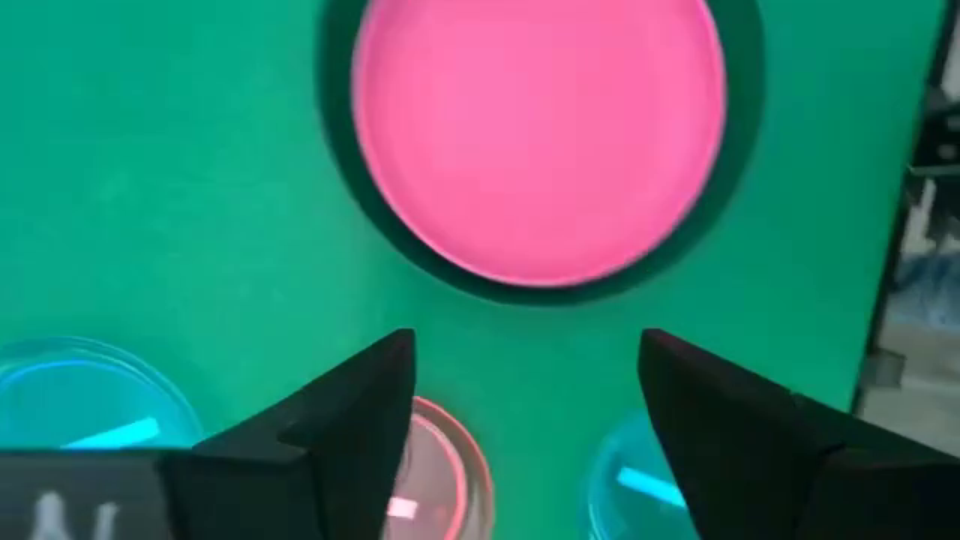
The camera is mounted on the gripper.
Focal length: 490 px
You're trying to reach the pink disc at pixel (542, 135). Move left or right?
That's right.
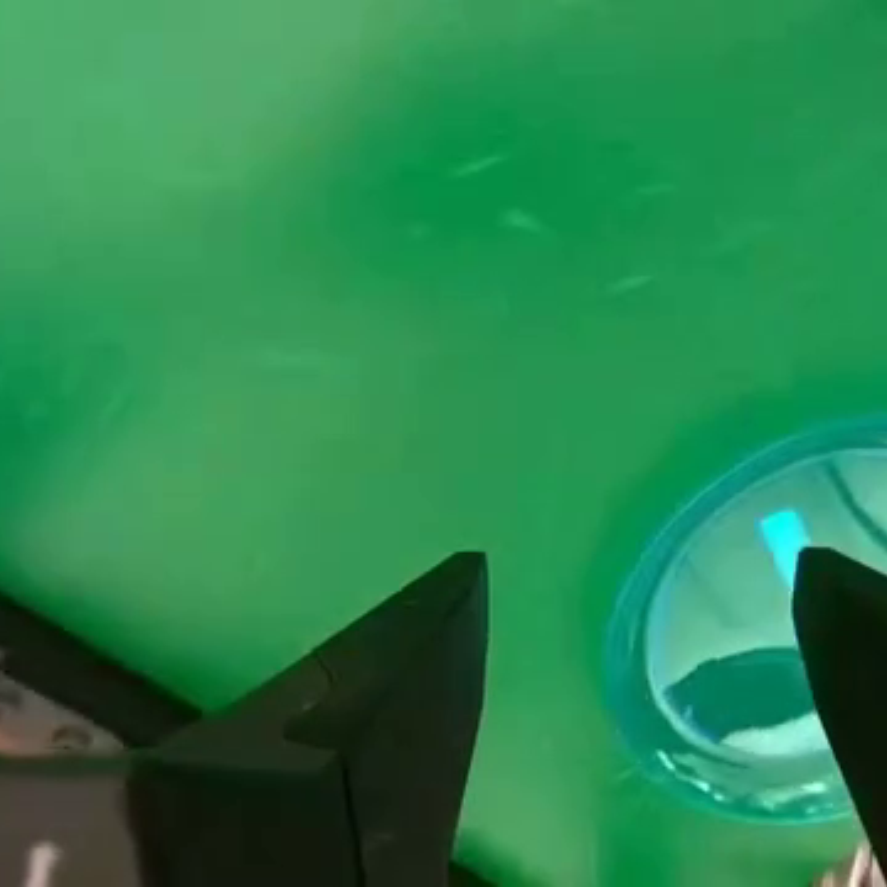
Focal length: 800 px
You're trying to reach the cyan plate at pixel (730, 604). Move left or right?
That's right.
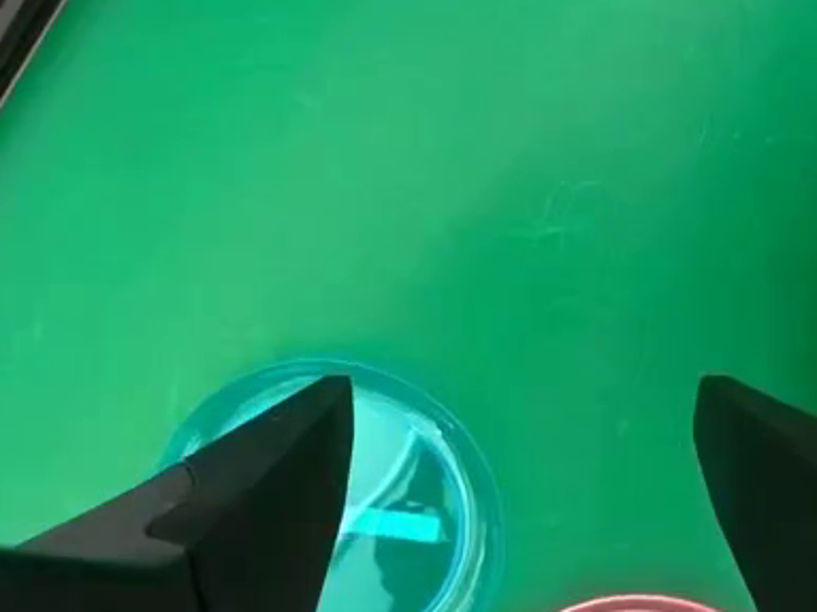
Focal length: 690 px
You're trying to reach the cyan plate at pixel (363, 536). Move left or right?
That's left.
